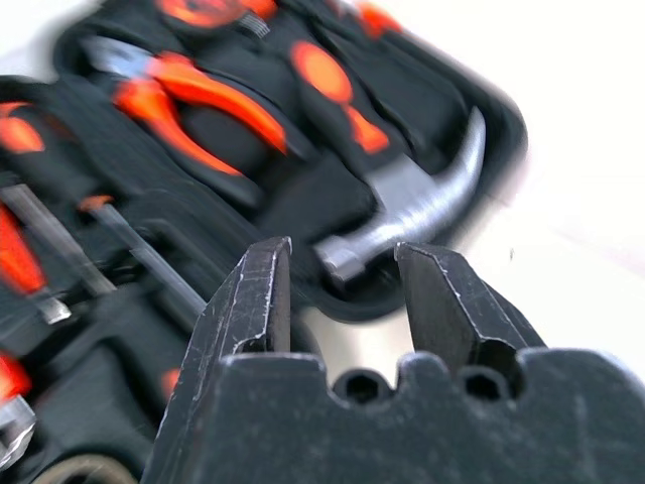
- Tell me if point (243,187) is nearer to the camera than 300 millimetres. Format: JSON
- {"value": true}
- Which is further off, point (57,352) or point (80,42)? Format: JSON
- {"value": "point (80,42)"}
- depth of point (422,270)
[mm] Format: JSON
- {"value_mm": 88}
- Report the depth value at point (186,151). [mm] Format: JSON
- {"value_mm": 180}
- Estimate how far from the lens point (282,212) is. [mm] Format: JSON
- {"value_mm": 171}
